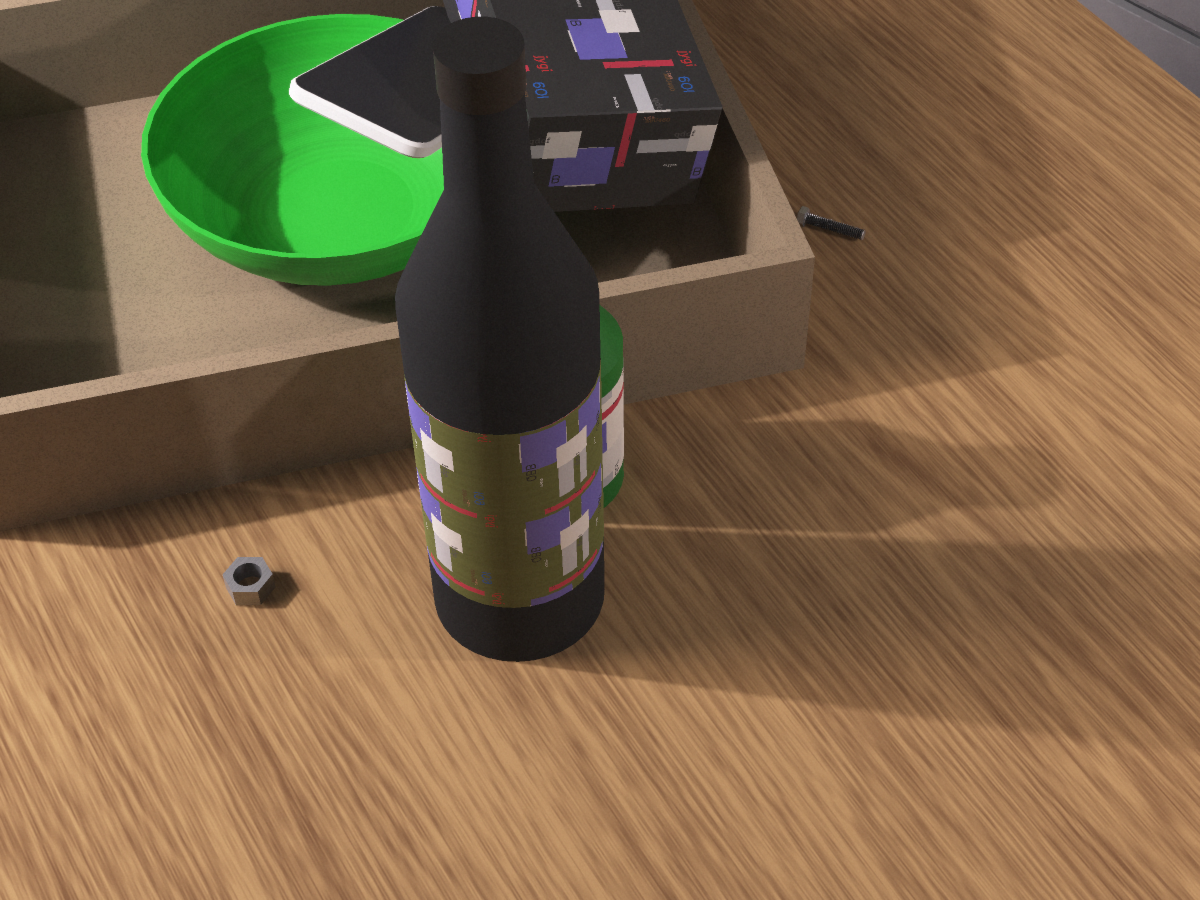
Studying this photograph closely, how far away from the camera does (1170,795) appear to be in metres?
0.789

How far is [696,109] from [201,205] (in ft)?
0.875

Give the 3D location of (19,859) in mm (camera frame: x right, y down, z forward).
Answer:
(-233, 165, 777)

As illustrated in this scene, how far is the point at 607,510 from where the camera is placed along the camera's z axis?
35.01 inches

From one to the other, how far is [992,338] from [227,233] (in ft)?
1.281

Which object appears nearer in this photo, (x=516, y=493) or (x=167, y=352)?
(x=516, y=493)

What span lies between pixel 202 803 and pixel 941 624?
12.77 inches

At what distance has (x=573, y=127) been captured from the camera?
89.6 centimetres

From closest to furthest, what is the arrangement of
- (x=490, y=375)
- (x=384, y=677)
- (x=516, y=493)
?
1. (x=490, y=375)
2. (x=516, y=493)
3. (x=384, y=677)

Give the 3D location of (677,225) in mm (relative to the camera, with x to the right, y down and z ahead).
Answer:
(40, -117, 1008)

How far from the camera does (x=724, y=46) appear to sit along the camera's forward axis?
1.109 m

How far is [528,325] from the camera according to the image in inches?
27.13

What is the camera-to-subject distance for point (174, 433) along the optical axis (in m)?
0.867

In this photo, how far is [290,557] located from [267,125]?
0.280m

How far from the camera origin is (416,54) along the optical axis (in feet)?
3.172

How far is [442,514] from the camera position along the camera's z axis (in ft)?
2.540

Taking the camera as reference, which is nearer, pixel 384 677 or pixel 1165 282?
pixel 384 677

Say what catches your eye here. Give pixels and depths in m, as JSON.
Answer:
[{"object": "nut", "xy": [245, 571], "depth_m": 0.863}, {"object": "bowl", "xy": [284, 162], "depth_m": 1.035}]
